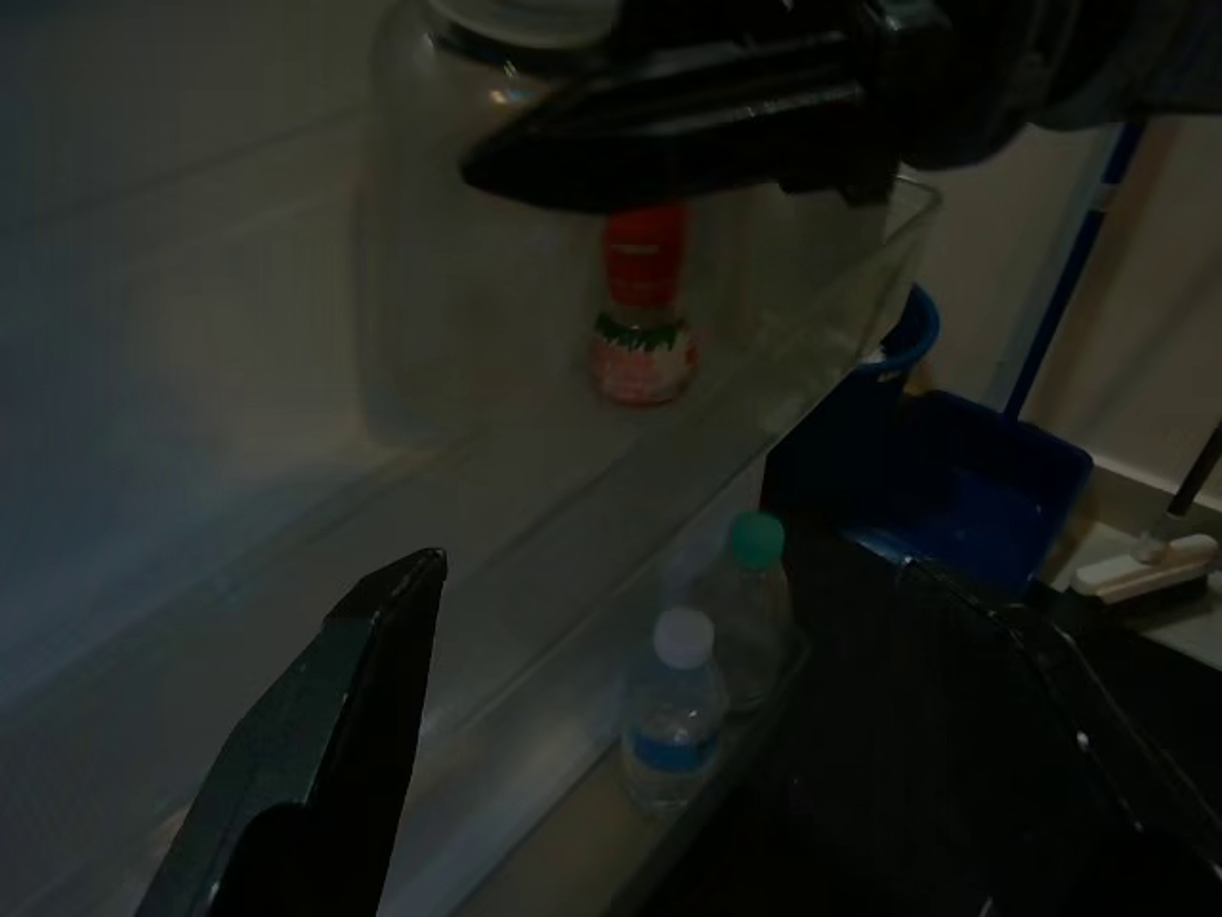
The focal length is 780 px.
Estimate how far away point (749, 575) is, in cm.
43.1
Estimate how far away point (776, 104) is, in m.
0.138
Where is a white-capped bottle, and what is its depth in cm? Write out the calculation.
Pixel: (676, 688)
Endpoints: (627, 705), (722, 716)
Span in the image = sqrt((722 - 627)**2 + (716 - 705)**2) = 96 px
True span ~ 5.4 cm
Distance from the camera = focal length * true span / span in the image = 780 * 5.4 / 96 = 43.9 cm
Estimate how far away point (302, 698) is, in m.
0.075
